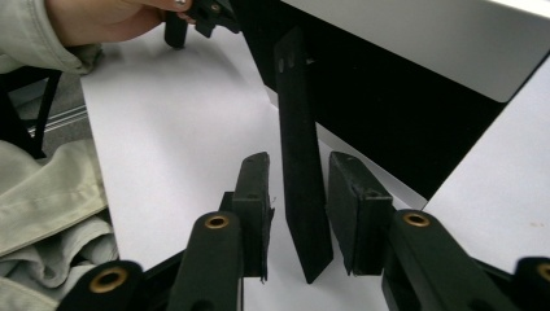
Depth of pixel (99, 40) from the viewer? Reply in plain English. -> Judging by eye, pixel (99, 40) is 291 millimeters from the camera.
Depth of pixel (70, 83) from the viewer? Reply in plain English. -> Judging by eye, pixel (70, 83) is 1605 millimeters from the camera.
Depth of pixel (253, 20) from the viewer? Reply in plain English. -> Judging by eye, pixel (253, 20) is 183 millimeters from the camera.
Depth of pixel (109, 92) from the viewer? Reply in plain English. -> Judging by eye, pixel (109, 92) is 301 millimeters from the camera.
Depth of pixel (160, 34) from the viewer? Reply in plain English. -> Judging by eye, pixel (160, 34) is 362 millimeters from the camera.
Depth of pixel (457, 201) from the viewer? Reply in plain English. -> Judging by eye, pixel (457, 201) is 202 millimeters from the camera.
Depth of pixel (199, 105) from the viewer? Reply in plain English. -> Measured from the camera, pixel (199, 105) is 279 millimeters away.
